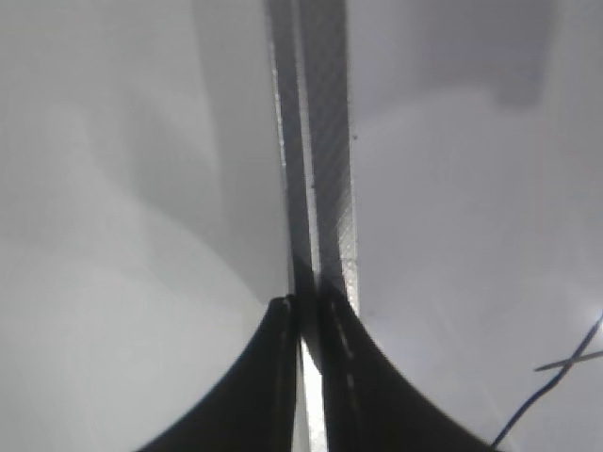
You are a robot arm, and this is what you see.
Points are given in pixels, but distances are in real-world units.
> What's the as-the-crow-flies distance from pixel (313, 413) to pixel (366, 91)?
About 10.1 centimeters
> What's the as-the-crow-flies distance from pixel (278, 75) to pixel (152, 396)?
About 11.4 centimeters
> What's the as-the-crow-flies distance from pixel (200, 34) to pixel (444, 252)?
About 9.3 centimeters
